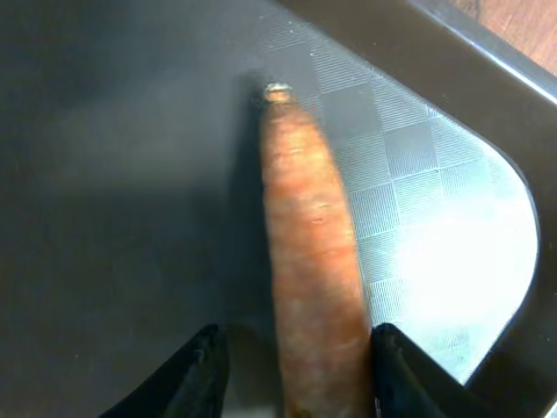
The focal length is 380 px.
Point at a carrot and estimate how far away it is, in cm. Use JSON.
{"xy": [322, 321], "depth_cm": 8.2}
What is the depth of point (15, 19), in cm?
8.7
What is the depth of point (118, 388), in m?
0.104
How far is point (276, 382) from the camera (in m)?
0.105
